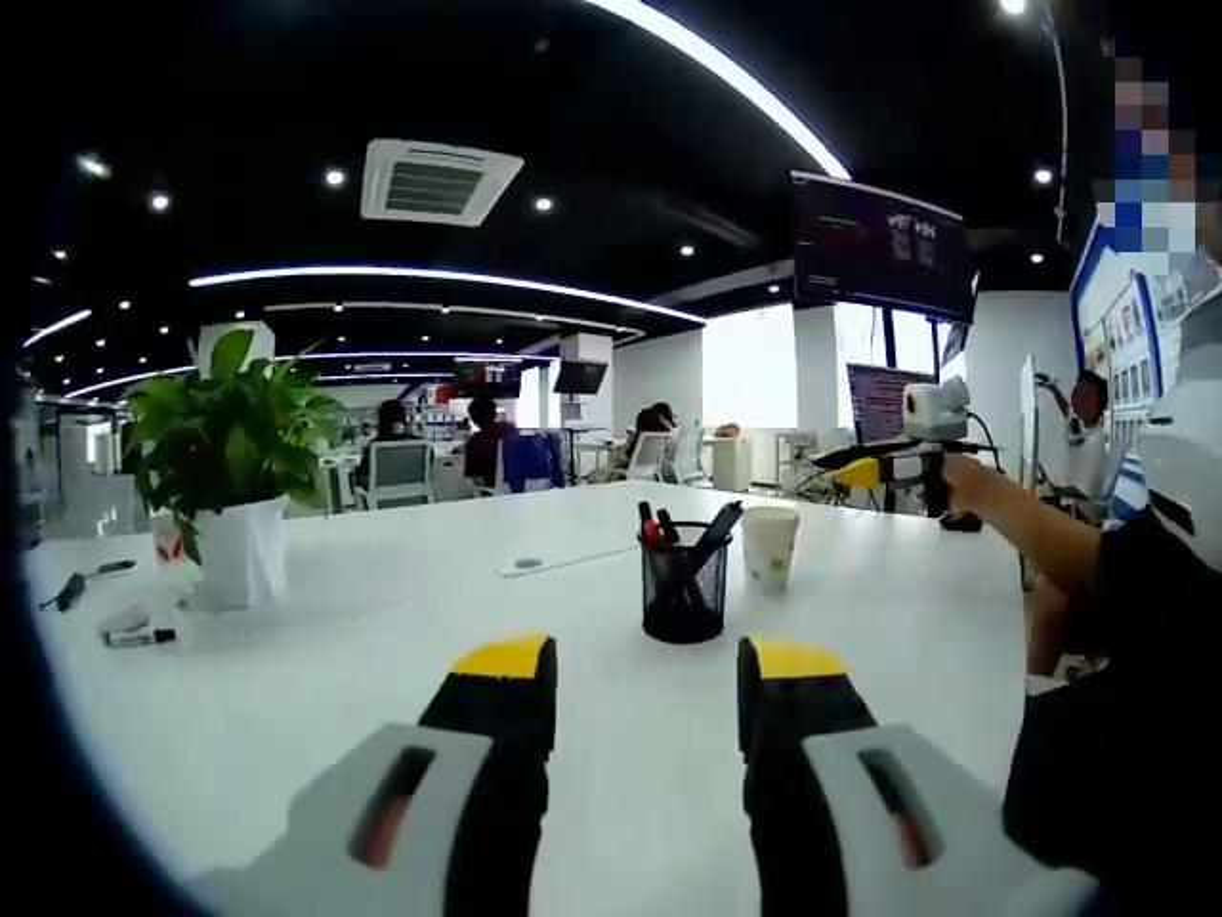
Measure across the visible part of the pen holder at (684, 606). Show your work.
True size ≈ 7.3 cm
Edge pixels: (644, 582), (724, 582)
Size in pixels = 724 - 644 = 80 px
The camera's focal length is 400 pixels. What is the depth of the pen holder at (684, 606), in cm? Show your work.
Distance from the camera = focal length × true size / size in pixels = 400 × 7.3 / 80 = 36.5 cm
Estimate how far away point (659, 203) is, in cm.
289.7
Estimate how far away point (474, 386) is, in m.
3.288
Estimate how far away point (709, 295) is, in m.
4.930
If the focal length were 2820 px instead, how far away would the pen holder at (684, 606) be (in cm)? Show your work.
Distance from the camera = focal length × true size / size in pixels = 2820 × 7.3 / 80 = 257.3 cm
